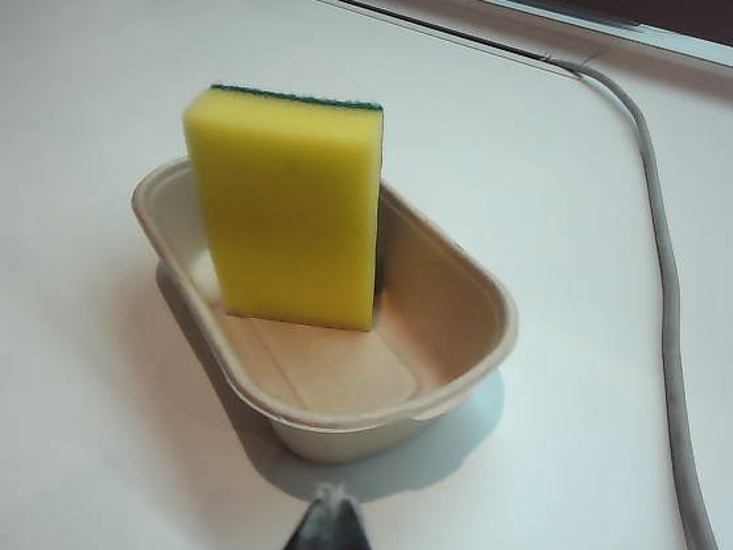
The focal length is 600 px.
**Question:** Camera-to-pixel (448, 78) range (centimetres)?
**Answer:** 53.6 centimeters or so.

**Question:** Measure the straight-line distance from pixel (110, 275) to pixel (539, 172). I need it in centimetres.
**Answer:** Estimated: 28.0 centimeters.

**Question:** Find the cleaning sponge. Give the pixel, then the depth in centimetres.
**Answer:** (292, 206), 23.1 centimeters

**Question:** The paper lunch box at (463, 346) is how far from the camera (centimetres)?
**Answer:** It's about 25.4 centimeters away.

